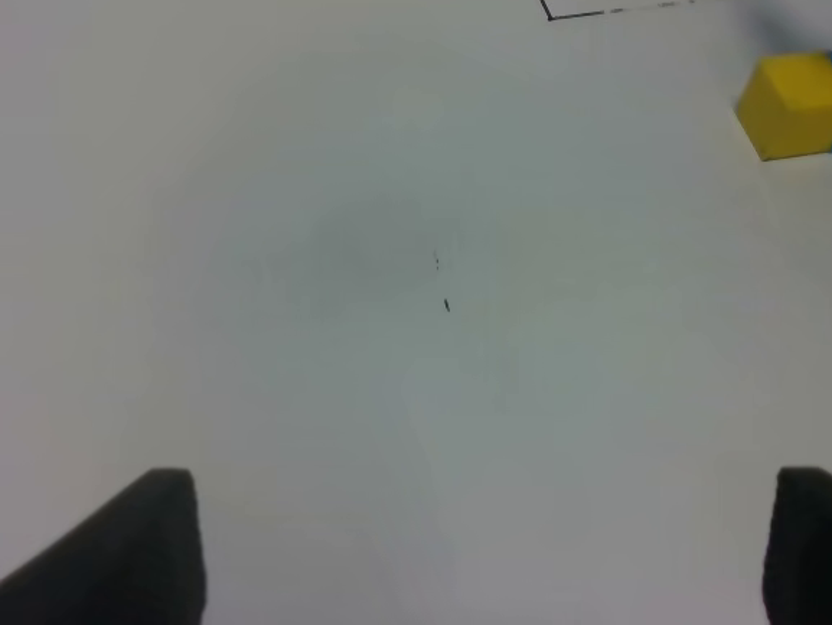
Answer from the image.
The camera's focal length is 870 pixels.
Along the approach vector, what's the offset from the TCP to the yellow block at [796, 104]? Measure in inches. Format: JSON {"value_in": 13.4}
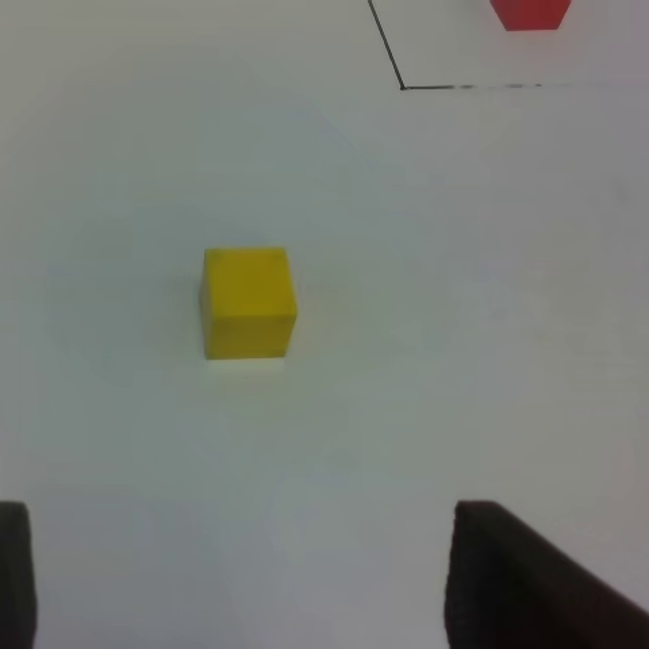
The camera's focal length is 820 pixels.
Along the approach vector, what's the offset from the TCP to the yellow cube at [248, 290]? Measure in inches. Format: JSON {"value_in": 9.9}
